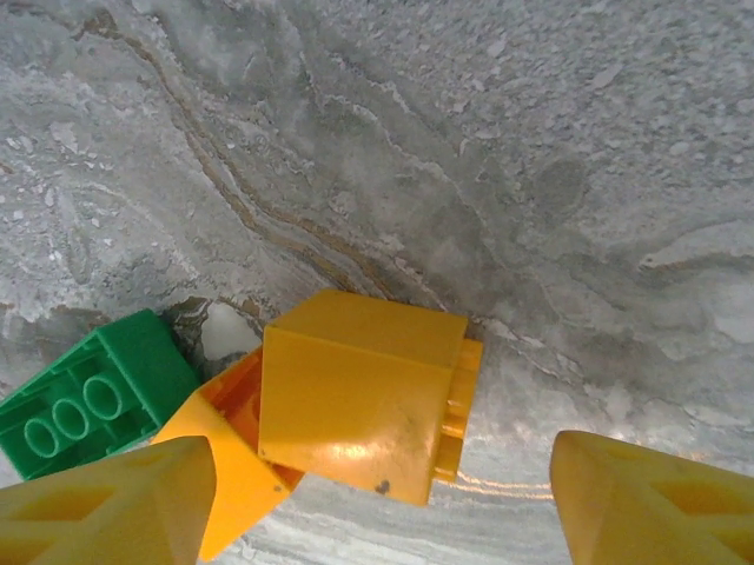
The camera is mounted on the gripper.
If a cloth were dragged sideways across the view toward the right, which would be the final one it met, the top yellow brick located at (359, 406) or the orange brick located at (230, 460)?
the top yellow brick
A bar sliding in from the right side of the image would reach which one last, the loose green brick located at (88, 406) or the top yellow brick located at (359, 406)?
the loose green brick
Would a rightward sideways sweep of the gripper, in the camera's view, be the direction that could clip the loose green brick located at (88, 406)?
no
